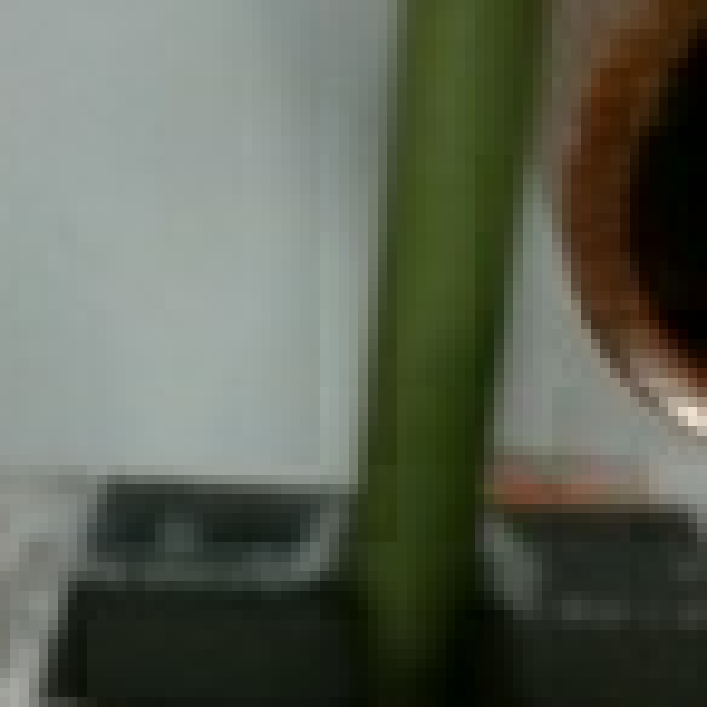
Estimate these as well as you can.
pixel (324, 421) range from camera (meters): 0.39
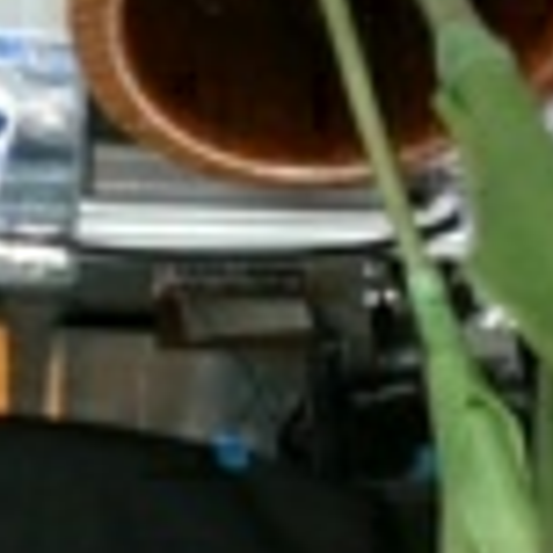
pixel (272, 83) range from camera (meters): 0.22
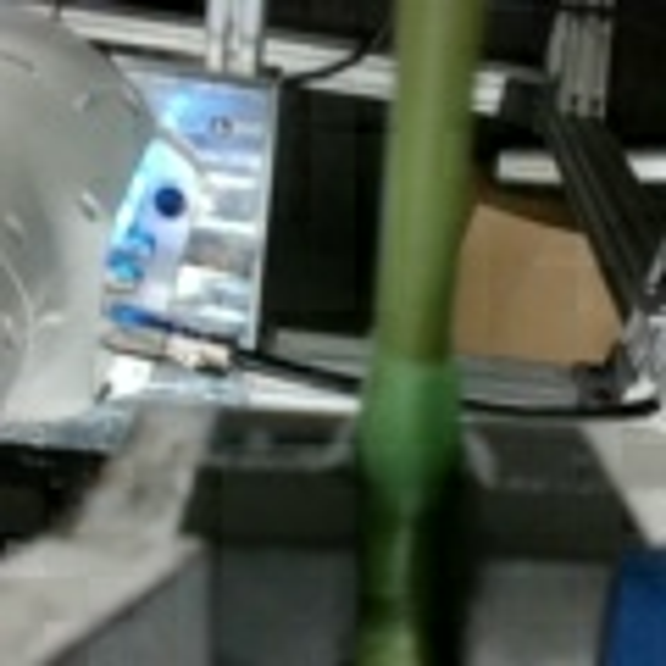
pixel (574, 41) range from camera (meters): 1.03
